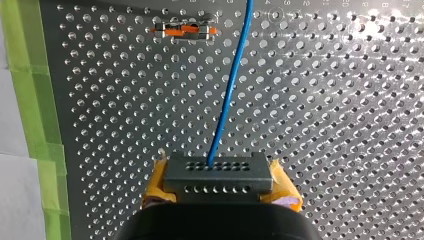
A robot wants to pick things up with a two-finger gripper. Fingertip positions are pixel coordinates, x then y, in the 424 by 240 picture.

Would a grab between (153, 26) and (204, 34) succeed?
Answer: No

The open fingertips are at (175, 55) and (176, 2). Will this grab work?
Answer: Yes

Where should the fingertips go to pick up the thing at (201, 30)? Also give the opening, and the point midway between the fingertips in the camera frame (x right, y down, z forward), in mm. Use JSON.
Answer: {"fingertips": [[190, 5], [190, 54]], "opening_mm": 32, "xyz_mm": [-16, -67, 207]}

